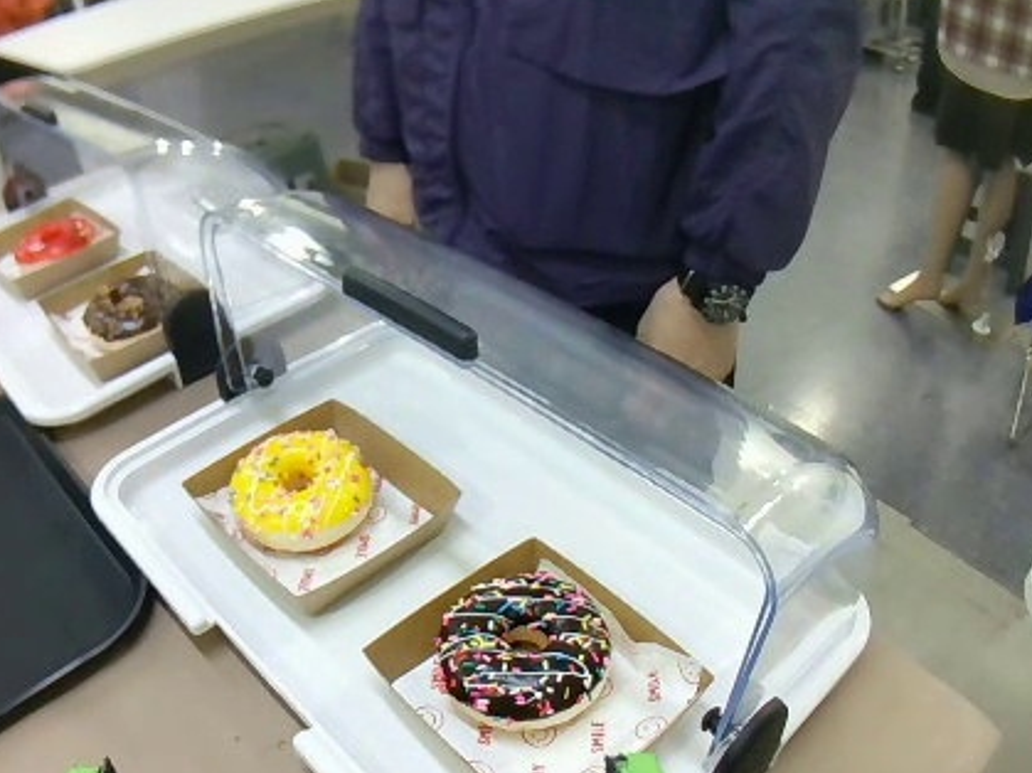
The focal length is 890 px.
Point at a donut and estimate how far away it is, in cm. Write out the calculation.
Pixel: (525, 641)
Edges: (437, 649), (609, 649)
Size in pixels = 609 - 437 = 172 px
Physical size: about 9.1 cm
Distance from the camera = focal length * physical size / size in pixels = 890 * 9.1 / 172 = 47.1 cm
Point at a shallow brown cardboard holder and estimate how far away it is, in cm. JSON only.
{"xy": [400, 466], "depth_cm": 59.5}
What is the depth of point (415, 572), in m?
0.550
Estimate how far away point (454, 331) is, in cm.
38.9
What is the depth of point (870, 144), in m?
3.199
